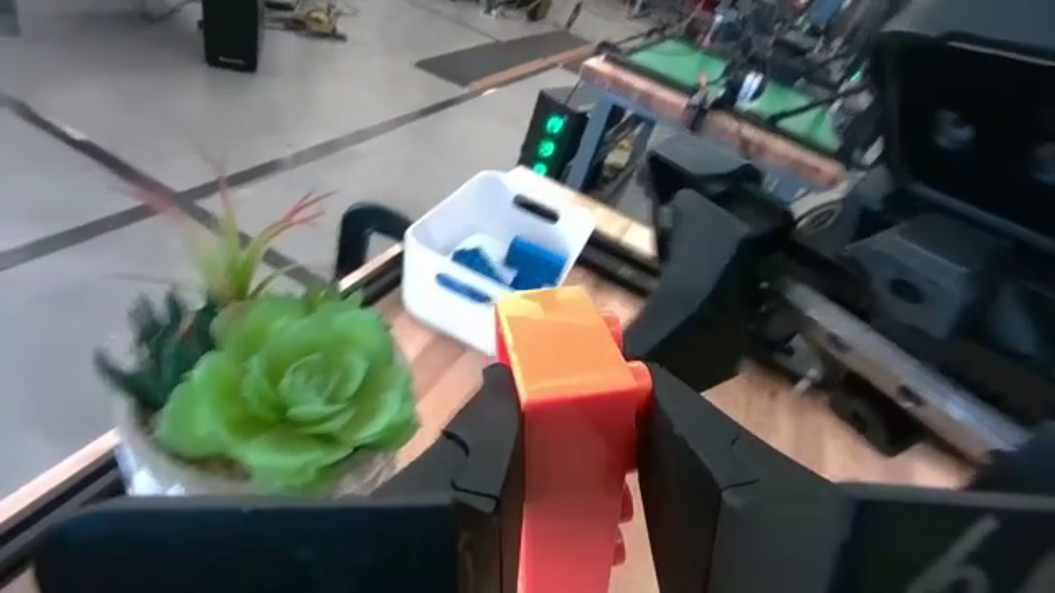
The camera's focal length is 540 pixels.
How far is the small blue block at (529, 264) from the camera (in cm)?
59.8
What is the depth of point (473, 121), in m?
3.332
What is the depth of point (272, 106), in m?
2.724
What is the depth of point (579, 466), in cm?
9.5
